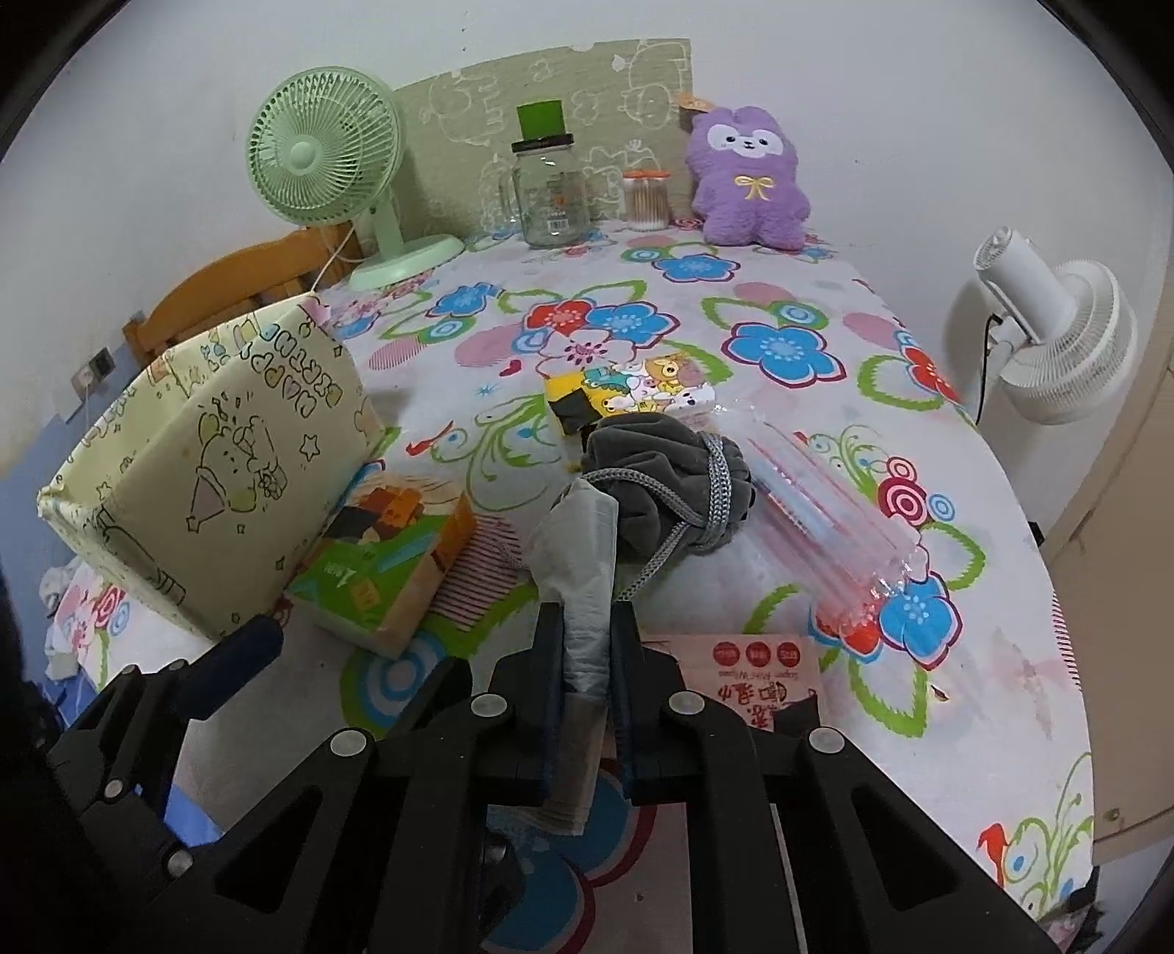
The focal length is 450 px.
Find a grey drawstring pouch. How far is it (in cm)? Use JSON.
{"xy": [660, 478], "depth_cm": 14.2}
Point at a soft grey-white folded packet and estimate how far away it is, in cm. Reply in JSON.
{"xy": [580, 558], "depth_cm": 11.9}
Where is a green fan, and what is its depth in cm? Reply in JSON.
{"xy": [331, 155], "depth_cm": 32.7}
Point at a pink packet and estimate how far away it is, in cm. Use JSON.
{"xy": [740, 678], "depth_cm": 12.4}
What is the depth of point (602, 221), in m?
0.549
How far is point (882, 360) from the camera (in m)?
0.246
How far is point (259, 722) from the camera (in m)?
0.134
